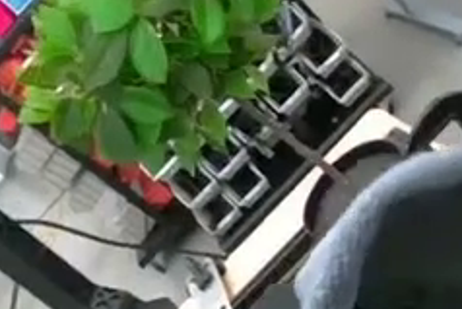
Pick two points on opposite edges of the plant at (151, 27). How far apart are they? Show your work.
True span ~ 17.2 cm
Edges: (41, 6), (268, 50)
Apparent span = sqrt((268 - 41)**2 + (50 - 6)**2) = 231 px
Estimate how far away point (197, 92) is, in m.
0.448
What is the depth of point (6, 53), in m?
2.194
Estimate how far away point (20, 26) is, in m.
2.091
